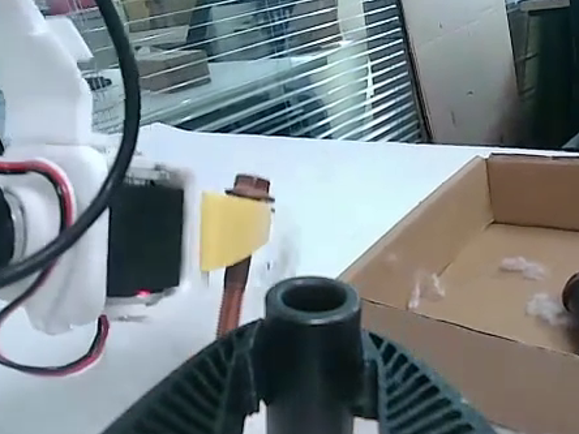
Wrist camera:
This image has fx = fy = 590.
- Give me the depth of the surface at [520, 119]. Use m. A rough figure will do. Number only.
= 1.53
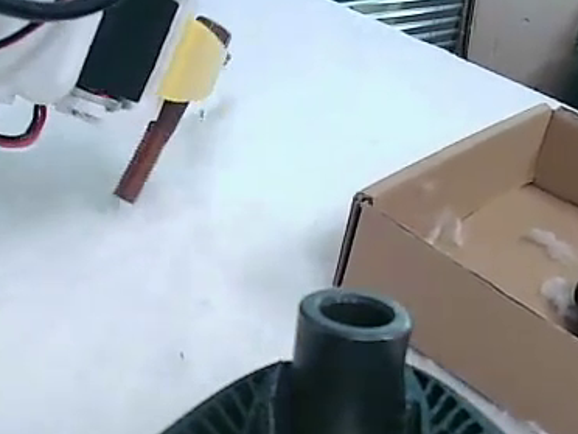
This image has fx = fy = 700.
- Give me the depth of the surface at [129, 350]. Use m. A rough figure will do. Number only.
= 0.22
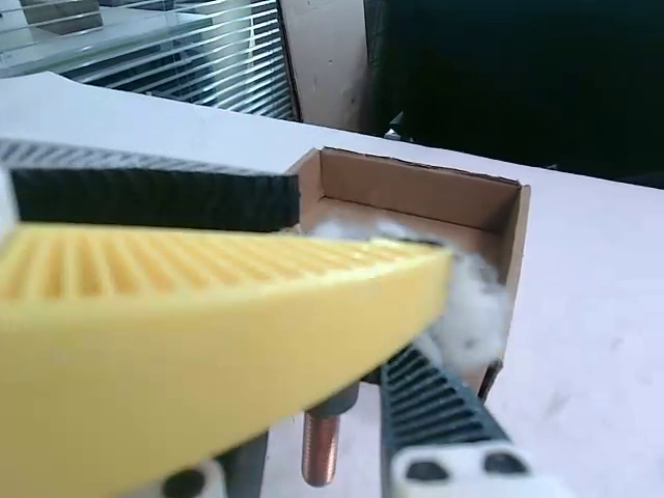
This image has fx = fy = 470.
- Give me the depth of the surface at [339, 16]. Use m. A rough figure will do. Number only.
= 1.31
